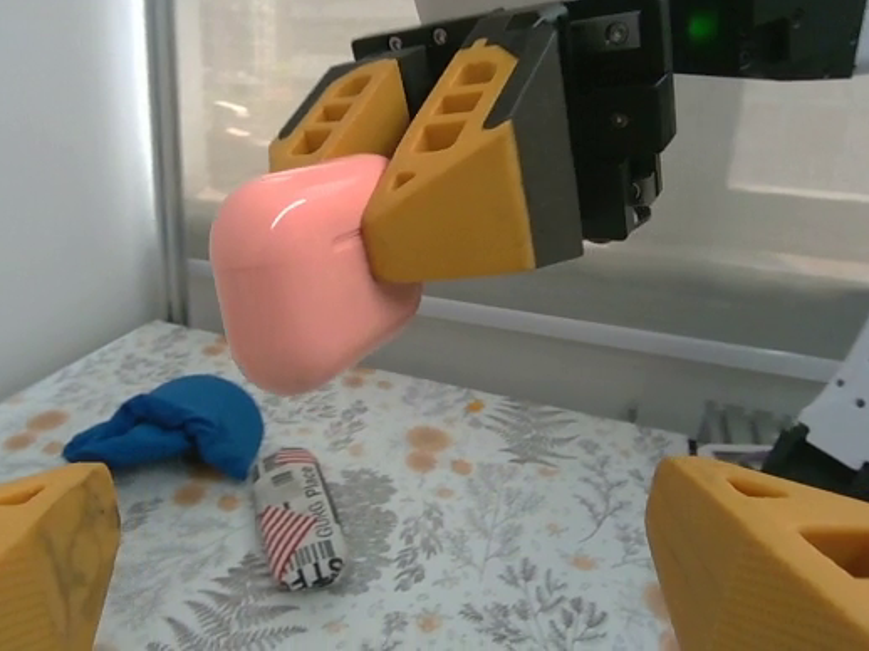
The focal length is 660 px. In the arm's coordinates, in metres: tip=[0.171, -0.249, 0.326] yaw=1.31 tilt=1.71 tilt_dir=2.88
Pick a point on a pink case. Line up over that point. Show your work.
Pink case: pixel (302, 306)
Spot straight below the gripper: below the image
Error right in the image ≈ -0.015 m
Error up in the image ≈ 0.041 m
Image right, in the arm's axes = (cos(yaw), sin(yaw)) = (cos(1.31), sin(1.31)) = (0.258, 0.966)
Image up, in the arm's axes = (-sin(yaw), cos(yaw)) = (-0.966, 0.258)
Move = error right · image right + error up · image up = -0.015 · (0.258, 0.966) + 0.041 · (-0.966, 0.258) = (-0.043, -0.004) m
Target = tip + move = (0.171, -0.249) + (-0.043, -0.004) = (0.128, -0.253) m
Distance to move = √((-0.043)² + (-0.004)²) = 0.043 m
Lined up to begin with (within 0.02 m)? 0.043 ≥ 0.02, so no
